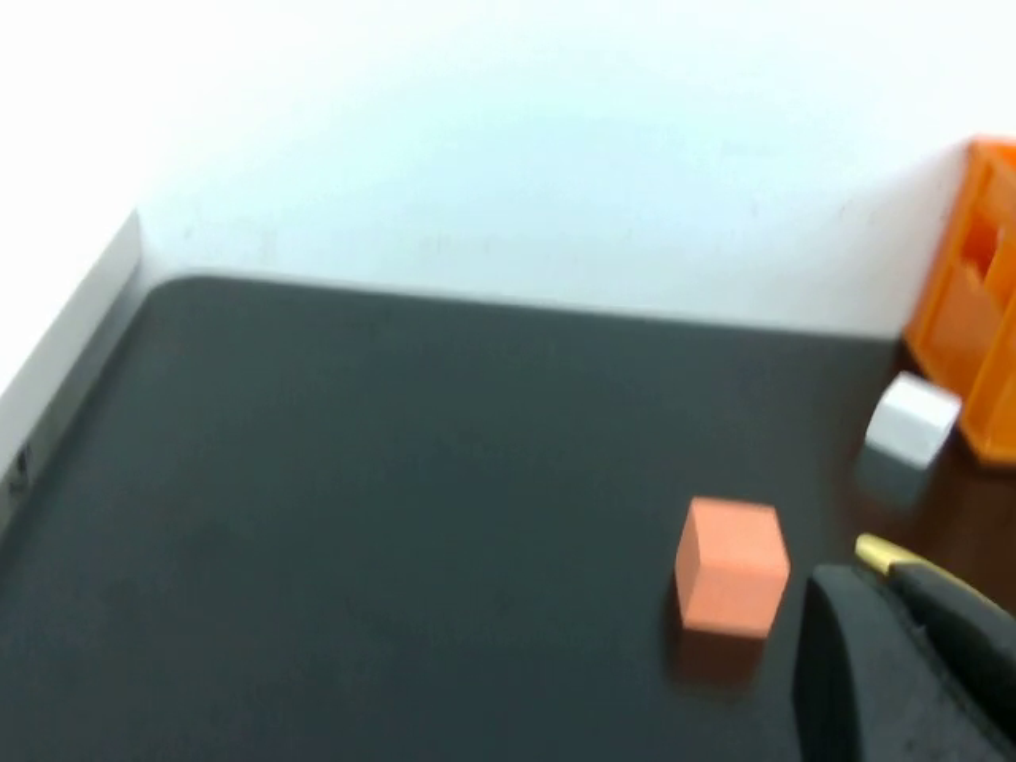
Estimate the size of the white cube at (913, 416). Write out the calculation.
Actual size ≈ 4.6 cm
Opposite edges: (893, 457), (930, 385)
Size in pixels = √((930 - 893)² + (457 - 385)²) = 81 px
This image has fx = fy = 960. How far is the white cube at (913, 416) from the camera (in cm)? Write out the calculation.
Depth = focal length · actual size / size in pixels = 960 · 4.6 / 81 = 54.5 cm
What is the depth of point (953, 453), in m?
0.54
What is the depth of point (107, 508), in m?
0.44
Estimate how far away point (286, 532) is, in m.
0.43
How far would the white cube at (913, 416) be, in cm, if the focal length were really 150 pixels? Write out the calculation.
Depth = focal length · actual size / size in pixels = 150 · 4.6 / 81 = 8.5 cm
